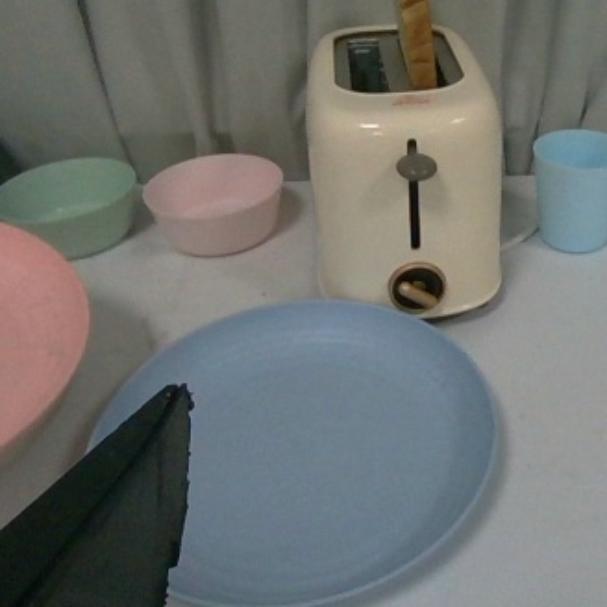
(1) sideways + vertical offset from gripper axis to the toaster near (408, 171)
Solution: left 6 millimeters; down 126 millimeters
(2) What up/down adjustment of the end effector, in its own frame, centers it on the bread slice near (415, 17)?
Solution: down 61 millimeters
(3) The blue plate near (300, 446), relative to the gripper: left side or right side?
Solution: left
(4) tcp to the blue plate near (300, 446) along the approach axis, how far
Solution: 230 millimeters
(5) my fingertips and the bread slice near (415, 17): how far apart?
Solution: 438 millimeters
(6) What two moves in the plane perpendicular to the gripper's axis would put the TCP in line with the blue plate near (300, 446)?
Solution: left 68 millimeters; down 258 millimeters
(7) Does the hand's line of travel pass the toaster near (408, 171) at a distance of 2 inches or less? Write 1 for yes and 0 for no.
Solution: 0
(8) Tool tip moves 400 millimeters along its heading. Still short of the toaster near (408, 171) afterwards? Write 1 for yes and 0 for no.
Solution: 0
